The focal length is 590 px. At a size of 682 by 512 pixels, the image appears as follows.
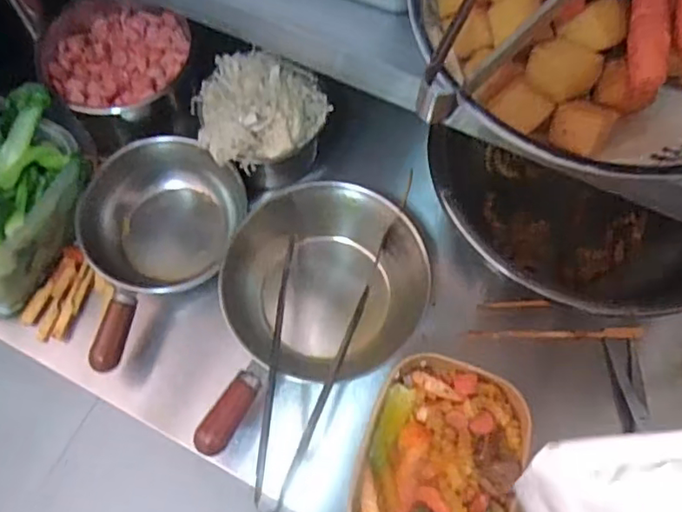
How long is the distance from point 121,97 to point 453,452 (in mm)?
449

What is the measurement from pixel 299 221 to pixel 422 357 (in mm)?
181

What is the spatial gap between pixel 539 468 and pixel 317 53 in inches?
12.63

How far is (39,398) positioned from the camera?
1.281 m

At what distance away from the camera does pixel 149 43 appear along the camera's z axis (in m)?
0.606

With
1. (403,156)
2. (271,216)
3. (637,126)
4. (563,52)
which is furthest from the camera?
(403,156)

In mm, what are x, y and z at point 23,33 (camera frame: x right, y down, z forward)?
(-317, -222, 568)

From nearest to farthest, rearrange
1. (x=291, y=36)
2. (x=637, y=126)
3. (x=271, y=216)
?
(x=637, y=126) → (x=291, y=36) → (x=271, y=216)

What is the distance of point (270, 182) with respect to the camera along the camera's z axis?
2.063 ft

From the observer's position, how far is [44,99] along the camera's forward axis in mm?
524

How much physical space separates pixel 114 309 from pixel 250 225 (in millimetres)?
143

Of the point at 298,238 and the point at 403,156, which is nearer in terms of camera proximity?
the point at 298,238

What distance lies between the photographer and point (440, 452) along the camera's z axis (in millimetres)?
472

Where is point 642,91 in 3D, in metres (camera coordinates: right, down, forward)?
(0.154, -0.084, 0.311)

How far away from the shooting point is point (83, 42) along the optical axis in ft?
1.980

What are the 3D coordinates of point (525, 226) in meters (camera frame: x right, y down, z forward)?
(0.187, -0.030, 0.613)

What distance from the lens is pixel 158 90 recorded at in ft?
1.865

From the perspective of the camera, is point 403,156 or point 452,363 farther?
point 403,156

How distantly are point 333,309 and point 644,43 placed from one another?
1.216ft

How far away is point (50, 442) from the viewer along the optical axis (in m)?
1.269

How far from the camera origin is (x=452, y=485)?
1.507 feet

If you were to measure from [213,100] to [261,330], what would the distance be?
23.0 centimetres

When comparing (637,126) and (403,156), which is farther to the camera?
(403,156)
